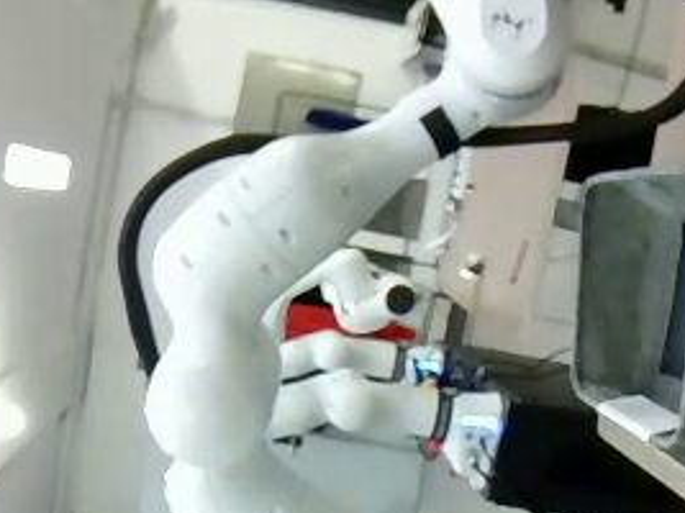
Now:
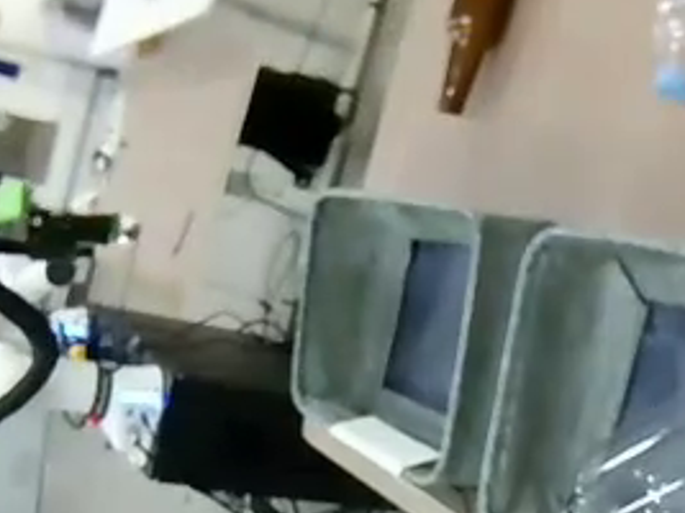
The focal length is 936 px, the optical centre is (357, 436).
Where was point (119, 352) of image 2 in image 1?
[466, 382]
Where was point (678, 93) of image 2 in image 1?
out of view
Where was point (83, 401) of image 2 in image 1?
[424, 424]
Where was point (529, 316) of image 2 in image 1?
out of view
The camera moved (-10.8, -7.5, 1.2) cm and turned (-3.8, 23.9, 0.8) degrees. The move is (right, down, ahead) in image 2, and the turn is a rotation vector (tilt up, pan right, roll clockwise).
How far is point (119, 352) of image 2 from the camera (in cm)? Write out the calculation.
Match in image 1: (466, 382)
Lens distortion: small
With the camera's turn undone = (466, 382) rotated by (3.8, -23.9, -0.8) degrees = (64, 316)
Disparity in x = 64 - 119 = -55 px
Pixels from centre = 64 - 357 = -293 px
Depth = (focal length * move right - pixels from centre * move ahead) / disparity = (936 * (-10.8) - (-293) * 1.2) / (-55) = (-10108.8 - (-351.6)) / (-55) = -9757.2 / (-55) = 177.4 cm
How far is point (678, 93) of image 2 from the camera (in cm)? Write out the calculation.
Match in image 1: out of view, so can't triangulate
Depth by eye ≈ 59.2 cm
